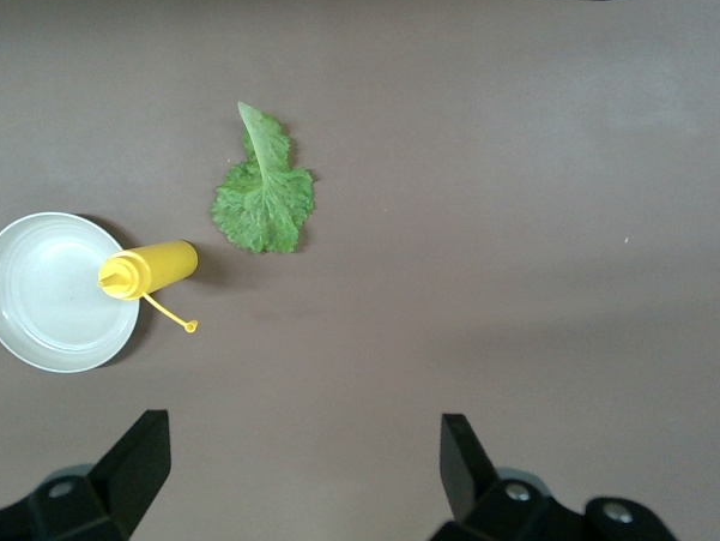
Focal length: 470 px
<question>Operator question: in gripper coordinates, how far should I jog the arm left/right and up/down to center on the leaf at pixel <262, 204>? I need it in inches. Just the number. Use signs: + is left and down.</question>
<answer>(+2.9, -2.9)</answer>
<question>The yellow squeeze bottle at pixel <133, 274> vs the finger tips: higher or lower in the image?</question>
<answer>higher</answer>
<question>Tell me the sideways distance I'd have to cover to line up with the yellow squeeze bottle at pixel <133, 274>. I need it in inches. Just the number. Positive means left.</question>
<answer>+6.8</answer>
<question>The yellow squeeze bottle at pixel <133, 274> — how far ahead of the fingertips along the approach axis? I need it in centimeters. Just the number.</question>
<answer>25.9</answer>
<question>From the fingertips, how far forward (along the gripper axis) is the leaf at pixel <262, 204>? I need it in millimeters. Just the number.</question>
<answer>389</answer>
